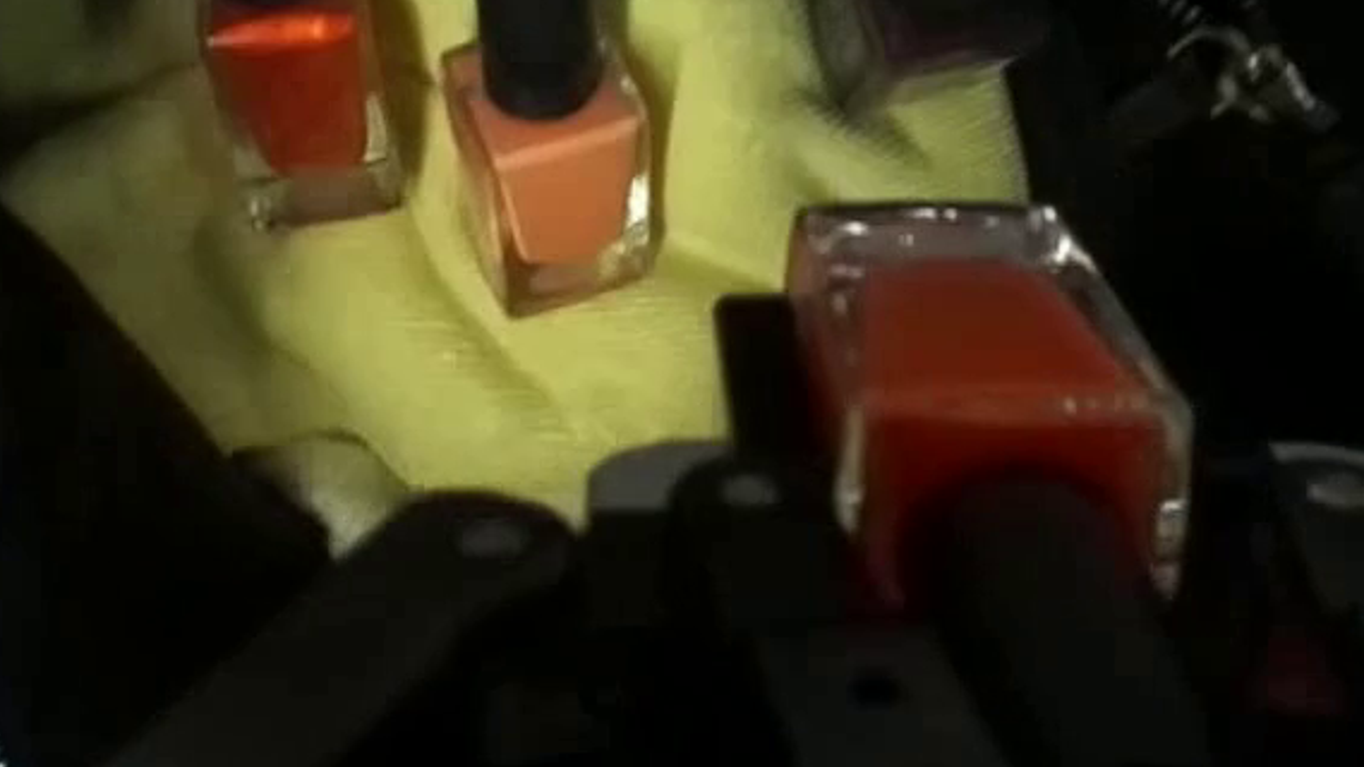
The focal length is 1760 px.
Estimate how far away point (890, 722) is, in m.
0.094
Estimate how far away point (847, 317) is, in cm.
14.6
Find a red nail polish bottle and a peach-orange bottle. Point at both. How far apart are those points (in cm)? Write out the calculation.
Red nail polish bottle: pixel (291, 65), depth ≈ 27.4 cm
Peach-orange bottle: pixel (547, 113), depth ≈ 26.3 cm
Difference in the image plane ≈ 4.1 cm
Depth difference = 27.4 - 26.3 = 1.1 cm
Total distance = √(difference in the image plane² + depth difference²) = √(4.1² + 1.1²) = 4.2 cm
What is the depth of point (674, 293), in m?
0.300
